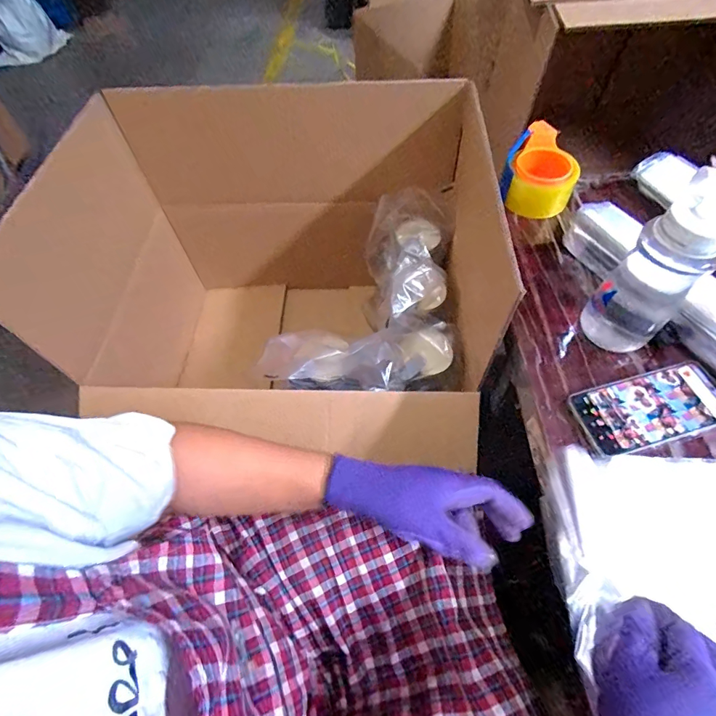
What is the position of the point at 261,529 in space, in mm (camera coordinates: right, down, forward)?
(-112, 197, 477)

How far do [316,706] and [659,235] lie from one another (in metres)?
0.572

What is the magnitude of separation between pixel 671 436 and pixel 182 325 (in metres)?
1.026

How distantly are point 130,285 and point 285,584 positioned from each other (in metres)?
0.852

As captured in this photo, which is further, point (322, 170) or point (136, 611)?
point (322, 170)

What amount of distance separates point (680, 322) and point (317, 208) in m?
0.738

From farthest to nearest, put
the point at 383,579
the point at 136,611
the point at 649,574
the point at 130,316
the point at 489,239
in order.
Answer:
the point at 130,316 > the point at 489,239 > the point at 383,579 > the point at 649,574 > the point at 136,611

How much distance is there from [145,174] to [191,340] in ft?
1.316

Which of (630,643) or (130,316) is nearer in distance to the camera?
(630,643)

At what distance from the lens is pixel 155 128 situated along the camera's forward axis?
77.0 cm

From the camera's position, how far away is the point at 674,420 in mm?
443

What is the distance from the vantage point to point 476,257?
79.9 cm

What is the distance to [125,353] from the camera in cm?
103.9

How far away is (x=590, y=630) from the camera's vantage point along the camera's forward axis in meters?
0.343

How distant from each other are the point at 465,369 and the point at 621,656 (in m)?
0.518

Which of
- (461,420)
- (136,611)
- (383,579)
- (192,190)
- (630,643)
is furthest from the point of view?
(192,190)

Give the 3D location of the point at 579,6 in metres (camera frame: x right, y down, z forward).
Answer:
(0.339, -0.539, 0.635)

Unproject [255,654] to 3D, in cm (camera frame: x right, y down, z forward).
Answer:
(-8.5, 24.6, 34.4)

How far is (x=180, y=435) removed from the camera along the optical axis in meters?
0.385

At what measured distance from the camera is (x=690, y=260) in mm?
391

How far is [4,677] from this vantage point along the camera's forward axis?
0.553ft

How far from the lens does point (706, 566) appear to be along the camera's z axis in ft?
1.239

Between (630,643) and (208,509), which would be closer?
(630,643)
